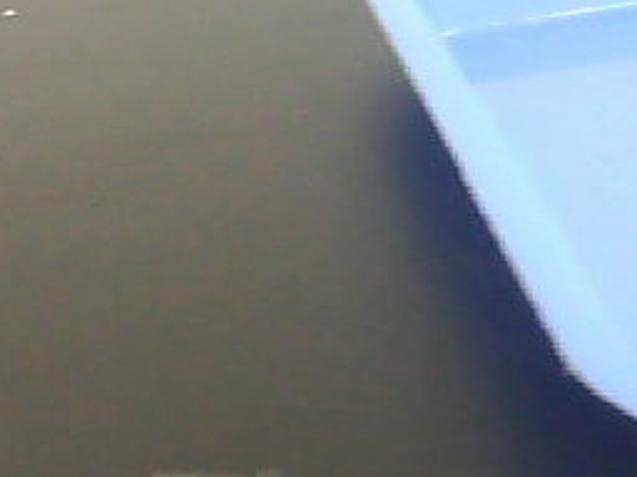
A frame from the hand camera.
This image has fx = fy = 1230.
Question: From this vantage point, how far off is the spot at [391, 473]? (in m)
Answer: 0.287

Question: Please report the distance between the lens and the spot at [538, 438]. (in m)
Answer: 0.295

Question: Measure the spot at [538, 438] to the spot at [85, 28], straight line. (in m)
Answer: 0.276

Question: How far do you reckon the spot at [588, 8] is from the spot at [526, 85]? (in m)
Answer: 0.056

